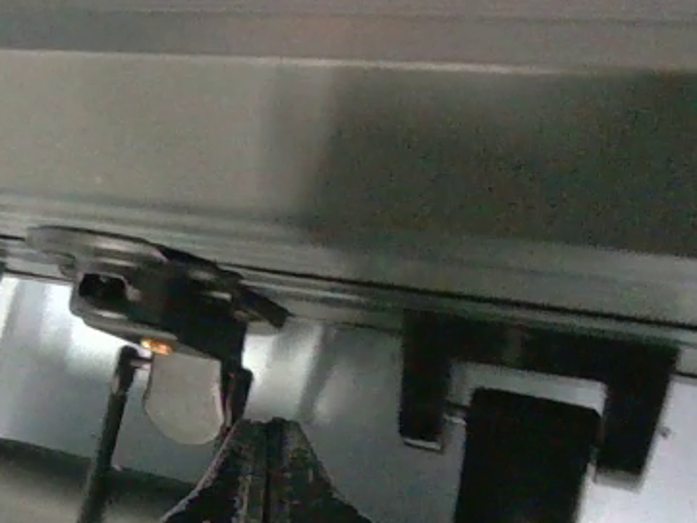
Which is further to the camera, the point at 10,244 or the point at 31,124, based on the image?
the point at 10,244

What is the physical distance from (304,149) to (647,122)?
0.028 metres

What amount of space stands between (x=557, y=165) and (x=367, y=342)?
0.100 m

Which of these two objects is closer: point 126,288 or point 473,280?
point 473,280

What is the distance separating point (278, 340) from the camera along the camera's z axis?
17.1 centimetres

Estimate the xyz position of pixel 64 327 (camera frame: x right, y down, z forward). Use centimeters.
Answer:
(-6.5, 1.5, 18.6)

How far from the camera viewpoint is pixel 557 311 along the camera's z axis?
101 millimetres

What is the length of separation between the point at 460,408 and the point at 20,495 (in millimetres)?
91

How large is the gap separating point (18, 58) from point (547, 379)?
0.267 ft

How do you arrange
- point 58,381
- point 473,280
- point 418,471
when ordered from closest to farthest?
point 473,280 < point 418,471 < point 58,381

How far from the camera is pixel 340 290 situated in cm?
11.5

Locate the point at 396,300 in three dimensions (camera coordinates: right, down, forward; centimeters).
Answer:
(0.6, 0.5, 11.4)

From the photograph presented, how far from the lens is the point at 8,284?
0.193 m

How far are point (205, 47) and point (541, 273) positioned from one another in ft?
0.125

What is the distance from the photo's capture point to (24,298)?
7.50 inches

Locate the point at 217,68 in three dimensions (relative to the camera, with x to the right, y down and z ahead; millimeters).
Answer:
(-12, -17, 76)

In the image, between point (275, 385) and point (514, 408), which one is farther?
point (275, 385)

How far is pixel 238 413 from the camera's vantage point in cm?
14.8

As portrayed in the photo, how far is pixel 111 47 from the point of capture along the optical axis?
0.259 feet

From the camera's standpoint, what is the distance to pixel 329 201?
0.077 metres

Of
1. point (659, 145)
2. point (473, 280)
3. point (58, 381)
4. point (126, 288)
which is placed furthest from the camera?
point (58, 381)

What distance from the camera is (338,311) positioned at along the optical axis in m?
0.137

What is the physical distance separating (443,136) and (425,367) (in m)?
0.054
